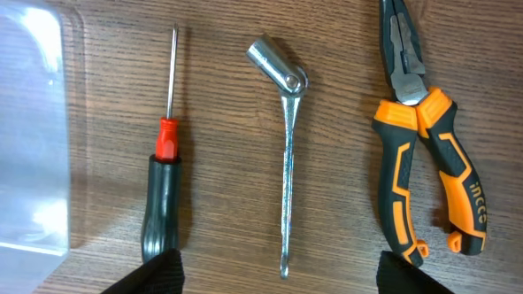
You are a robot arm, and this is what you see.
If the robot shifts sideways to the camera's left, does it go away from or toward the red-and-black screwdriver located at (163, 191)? toward
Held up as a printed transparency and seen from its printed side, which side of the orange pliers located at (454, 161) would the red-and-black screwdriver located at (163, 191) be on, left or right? left
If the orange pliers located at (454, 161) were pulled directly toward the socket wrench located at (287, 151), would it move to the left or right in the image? left
